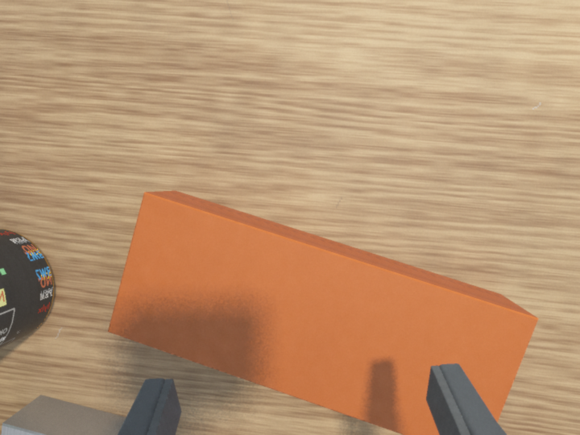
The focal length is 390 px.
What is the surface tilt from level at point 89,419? 90 deg.
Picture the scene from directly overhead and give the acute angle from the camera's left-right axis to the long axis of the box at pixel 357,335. 17 deg.
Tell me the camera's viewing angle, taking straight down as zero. 8 deg.
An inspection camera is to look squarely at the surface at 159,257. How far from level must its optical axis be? 90 deg.
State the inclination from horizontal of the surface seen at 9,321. 90 deg.
